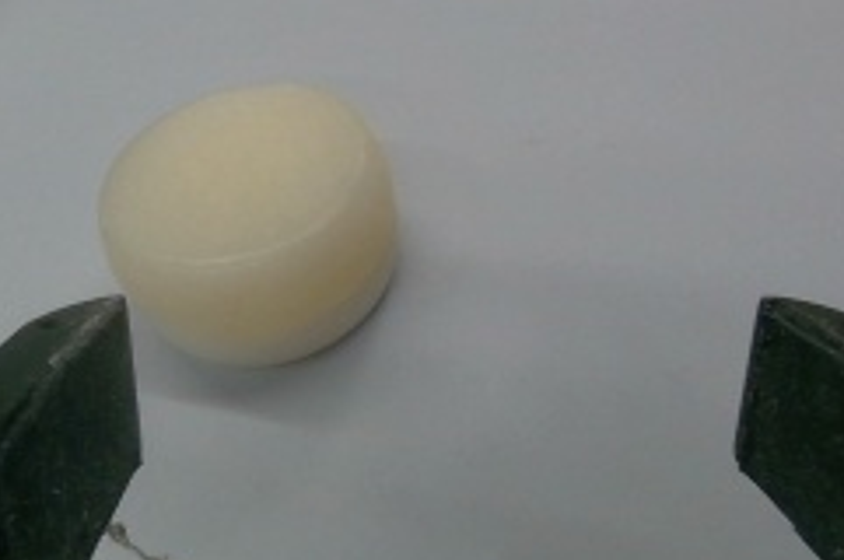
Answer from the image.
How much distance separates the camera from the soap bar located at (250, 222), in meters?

Roughly 0.155 meters.

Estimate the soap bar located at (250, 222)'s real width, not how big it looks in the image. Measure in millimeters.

About 61 millimeters, judging by the image.

